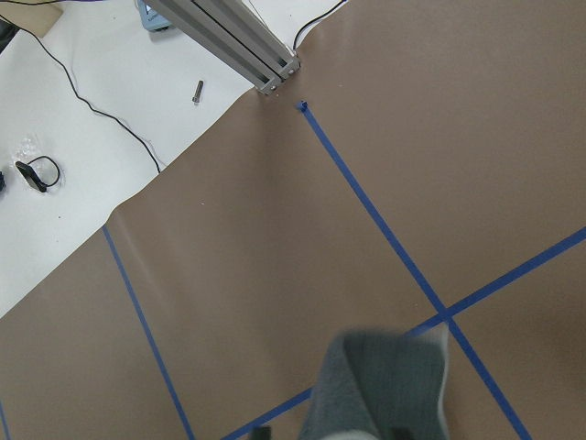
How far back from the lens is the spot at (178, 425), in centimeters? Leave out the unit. 62.5
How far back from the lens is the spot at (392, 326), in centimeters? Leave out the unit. 50.4
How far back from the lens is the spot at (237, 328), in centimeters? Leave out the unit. 59.6
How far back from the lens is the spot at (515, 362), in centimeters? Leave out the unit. 44.5
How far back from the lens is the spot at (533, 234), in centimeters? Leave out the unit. 45.0
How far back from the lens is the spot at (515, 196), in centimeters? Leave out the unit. 46.1
